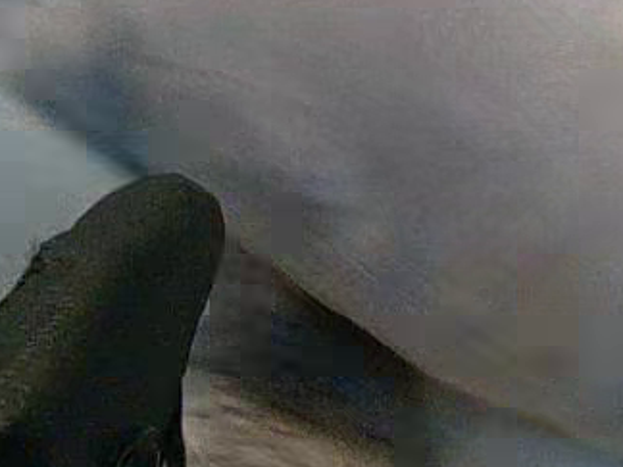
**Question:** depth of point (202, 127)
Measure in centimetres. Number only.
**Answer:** 17.0

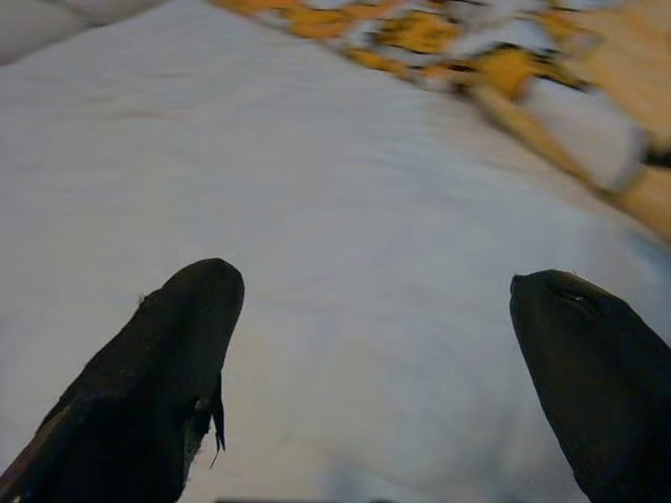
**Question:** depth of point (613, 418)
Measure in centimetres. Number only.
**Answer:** 6.6

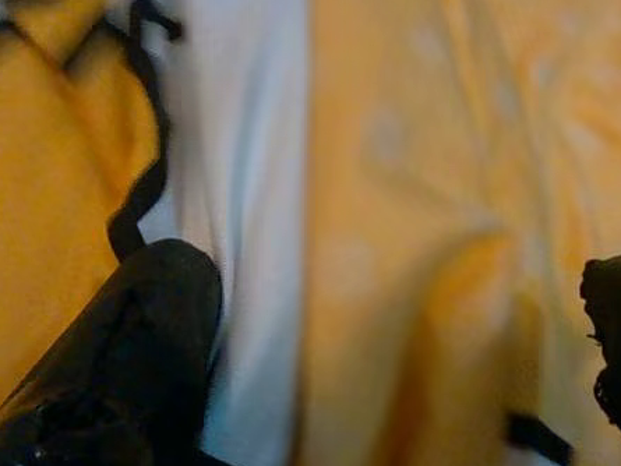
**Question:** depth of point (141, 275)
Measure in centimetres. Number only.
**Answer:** 8.5

